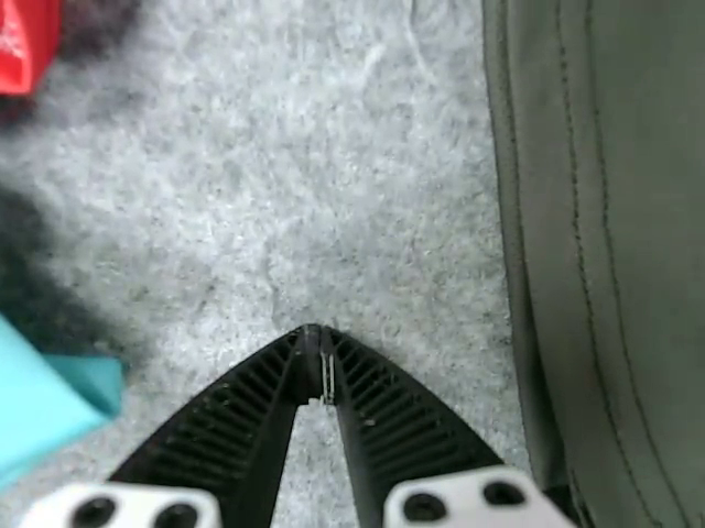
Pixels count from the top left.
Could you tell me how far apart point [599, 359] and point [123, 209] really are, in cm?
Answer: 12.8 centimeters
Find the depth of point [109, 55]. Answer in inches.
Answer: 5.1 inches
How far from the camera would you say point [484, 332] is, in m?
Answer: 0.130 meters
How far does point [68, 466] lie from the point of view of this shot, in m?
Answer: 0.151 meters
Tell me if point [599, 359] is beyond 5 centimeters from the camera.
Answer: yep
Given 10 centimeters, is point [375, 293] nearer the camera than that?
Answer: nope
